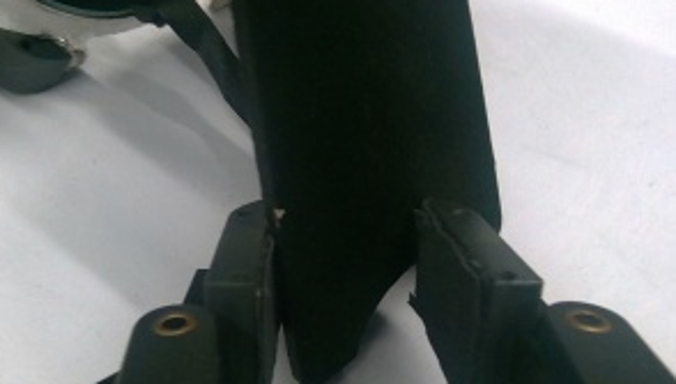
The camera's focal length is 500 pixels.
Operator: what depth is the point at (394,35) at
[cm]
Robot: Maybe 9.7cm.
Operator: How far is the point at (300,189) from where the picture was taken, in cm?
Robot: Roughly 8.8cm.
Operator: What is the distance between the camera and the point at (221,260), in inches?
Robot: Its depth is about 2.9in.
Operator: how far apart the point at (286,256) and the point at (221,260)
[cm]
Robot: Best guess: 1.5cm.
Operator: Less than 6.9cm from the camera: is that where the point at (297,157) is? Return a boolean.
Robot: false
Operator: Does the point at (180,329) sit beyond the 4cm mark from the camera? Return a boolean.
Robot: true
